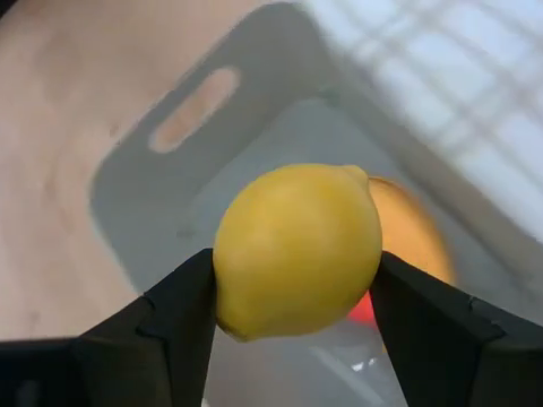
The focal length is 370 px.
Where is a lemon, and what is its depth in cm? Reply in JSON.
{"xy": [298, 251], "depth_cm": 7.3}
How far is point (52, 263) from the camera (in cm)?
27.0
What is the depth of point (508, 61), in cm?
17.4
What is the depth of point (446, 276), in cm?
15.8
